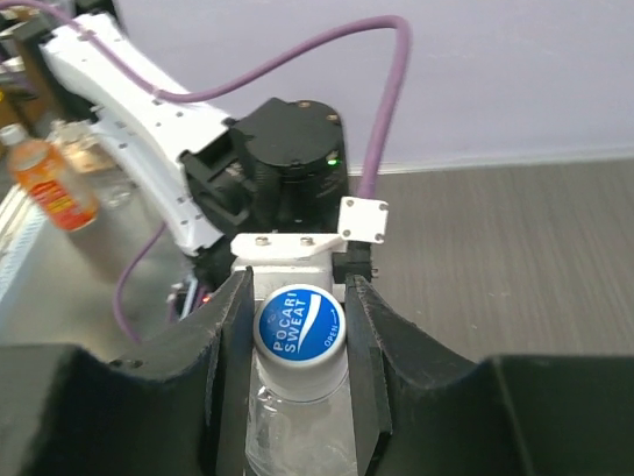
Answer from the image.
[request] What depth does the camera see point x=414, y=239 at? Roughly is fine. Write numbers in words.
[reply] twenty-eight inches
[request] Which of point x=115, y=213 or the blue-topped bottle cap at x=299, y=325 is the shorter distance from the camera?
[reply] the blue-topped bottle cap at x=299, y=325
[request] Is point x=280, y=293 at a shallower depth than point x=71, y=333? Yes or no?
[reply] yes
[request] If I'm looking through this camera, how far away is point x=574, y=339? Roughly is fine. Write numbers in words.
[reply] twenty-two inches
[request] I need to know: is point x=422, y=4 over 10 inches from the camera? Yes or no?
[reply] yes
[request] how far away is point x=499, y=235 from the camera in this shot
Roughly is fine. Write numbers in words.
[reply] twenty-seven inches
